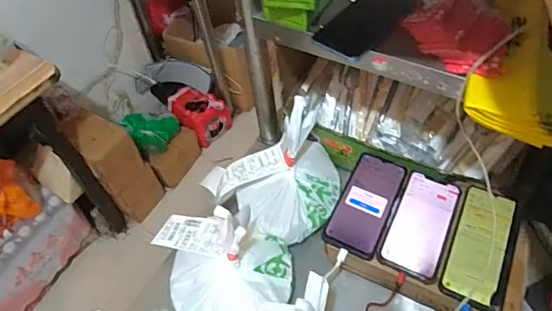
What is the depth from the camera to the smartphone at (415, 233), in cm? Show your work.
Opposite edges: (440, 182), (407, 275)
Real span across the view ≈ 14.2 cm
Span in the image = √((440 − 407)² + (275 − 182)²) = 99 px
Focal length ≈ 440 px
Distance = focal length × real span / span in the image = 440 × 14.2 / 99 = 63.1 cm
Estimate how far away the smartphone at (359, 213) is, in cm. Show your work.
Opposite edges: (386, 159), (347, 251)
Real span across the view ≈ 14.9 cm
Span in the image = √((386 − 347)² + (251 − 159)²) = 100 px
Distance = focal length × real span / span in the image = 440 × 14.9 / 100 = 65.6 cm
